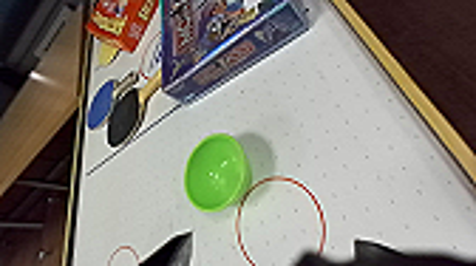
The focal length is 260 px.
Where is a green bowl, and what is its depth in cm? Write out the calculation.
Location: (216, 174)
Endpoints: (193, 152), (237, 196)
Span in the image = sqrt((237 - 193)^2 + (196 - 152)^2) = 62 px
Real span ≈ 9.6 cm
Depth = focal length * real span / span in the image = 260 * 9.6 / 62 = 40.3 cm
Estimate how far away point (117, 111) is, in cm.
70.1
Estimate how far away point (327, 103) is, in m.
0.338
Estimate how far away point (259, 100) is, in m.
0.413
